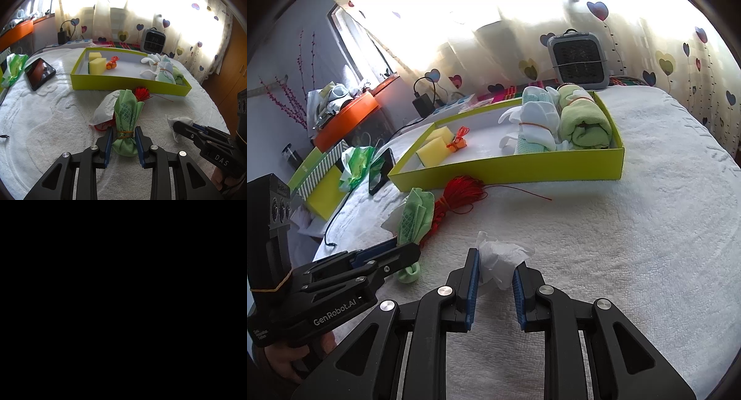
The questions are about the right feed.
(1) How far away does the crumpled white tissue at (499, 262) sit from the point where this was shot?
Solution: Its depth is about 99 millimeters.
(2) How far away does point (448, 325) sit from the point where this was shot?
Solution: Its depth is about 63 millimeters.
(3) How far away does point (442, 304) sit from the point where this was shot?
Solution: Its depth is about 69 millimeters.
(4) How far away does point (613, 89) sit from the point where this was shot?
Solution: Its depth is about 254 millimeters.
(5) How far away does point (591, 277) sit from the point where this was shot?
Solution: Its depth is about 103 millimeters.
